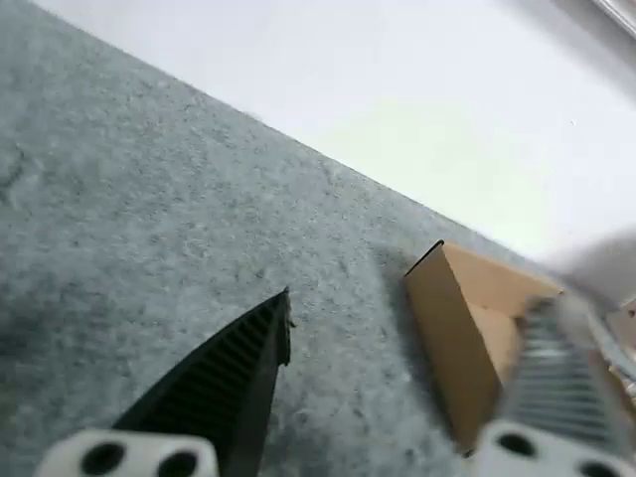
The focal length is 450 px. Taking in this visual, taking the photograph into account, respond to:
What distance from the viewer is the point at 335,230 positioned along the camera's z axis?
0.385 metres

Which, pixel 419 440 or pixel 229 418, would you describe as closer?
pixel 229 418

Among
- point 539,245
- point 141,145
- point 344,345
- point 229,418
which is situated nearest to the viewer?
point 229,418

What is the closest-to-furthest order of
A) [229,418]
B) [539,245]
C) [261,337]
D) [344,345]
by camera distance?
[229,418], [261,337], [344,345], [539,245]

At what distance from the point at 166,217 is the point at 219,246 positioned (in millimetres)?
38

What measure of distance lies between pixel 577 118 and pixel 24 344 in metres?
0.494

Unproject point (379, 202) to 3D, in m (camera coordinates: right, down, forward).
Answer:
(0.064, -0.038, 0.466)

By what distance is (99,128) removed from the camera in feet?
1.029

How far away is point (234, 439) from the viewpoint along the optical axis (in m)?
0.080

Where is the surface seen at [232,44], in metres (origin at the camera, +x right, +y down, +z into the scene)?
(-0.077, -0.174, 0.404)

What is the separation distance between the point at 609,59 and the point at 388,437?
39.2 centimetres

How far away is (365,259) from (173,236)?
0.163 m

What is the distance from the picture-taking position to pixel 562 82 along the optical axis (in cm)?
42.8

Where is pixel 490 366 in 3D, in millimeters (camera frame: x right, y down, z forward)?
(107, 79, 278)

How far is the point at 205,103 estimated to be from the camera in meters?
0.416

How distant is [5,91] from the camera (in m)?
0.289

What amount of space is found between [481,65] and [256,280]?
0.297 metres

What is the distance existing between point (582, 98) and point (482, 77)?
105mm

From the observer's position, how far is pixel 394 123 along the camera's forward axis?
456 millimetres

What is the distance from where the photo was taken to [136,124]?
1.110 ft

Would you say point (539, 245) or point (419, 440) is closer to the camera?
point (419, 440)

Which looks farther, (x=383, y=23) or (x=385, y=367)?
(x=383, y=23)

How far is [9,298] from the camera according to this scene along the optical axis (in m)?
0.201
